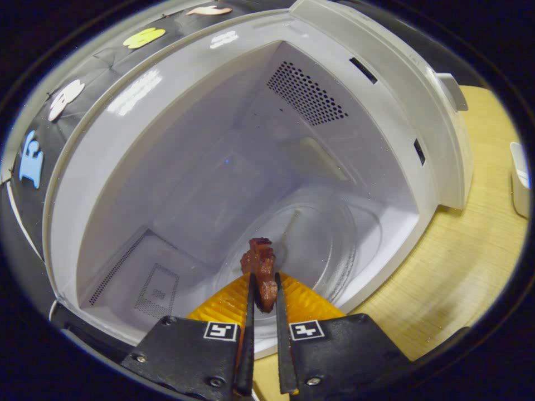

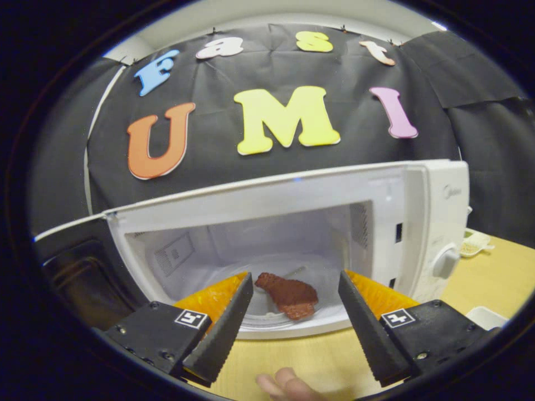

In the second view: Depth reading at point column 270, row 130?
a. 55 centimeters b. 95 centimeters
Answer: a
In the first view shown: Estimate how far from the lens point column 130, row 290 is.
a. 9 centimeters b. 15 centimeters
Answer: b
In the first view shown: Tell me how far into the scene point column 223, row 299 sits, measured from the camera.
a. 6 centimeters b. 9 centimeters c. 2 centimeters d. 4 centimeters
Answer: b
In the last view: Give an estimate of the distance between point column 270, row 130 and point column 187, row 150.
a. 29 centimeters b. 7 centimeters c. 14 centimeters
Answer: a
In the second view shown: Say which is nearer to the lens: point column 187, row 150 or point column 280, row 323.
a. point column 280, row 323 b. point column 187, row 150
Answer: a
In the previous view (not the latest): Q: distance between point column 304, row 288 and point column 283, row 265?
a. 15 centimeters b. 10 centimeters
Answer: b
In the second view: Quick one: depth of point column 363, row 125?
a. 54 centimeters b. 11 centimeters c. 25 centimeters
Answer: a
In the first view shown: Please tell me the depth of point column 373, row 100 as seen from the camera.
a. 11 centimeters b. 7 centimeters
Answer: b
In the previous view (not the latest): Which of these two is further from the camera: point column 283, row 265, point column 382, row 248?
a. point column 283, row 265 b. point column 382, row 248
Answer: a
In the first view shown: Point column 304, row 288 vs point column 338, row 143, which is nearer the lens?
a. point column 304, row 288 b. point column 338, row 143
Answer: a
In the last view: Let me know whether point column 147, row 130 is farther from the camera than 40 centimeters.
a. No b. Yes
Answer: b
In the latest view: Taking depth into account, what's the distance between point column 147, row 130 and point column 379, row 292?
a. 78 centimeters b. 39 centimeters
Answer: a
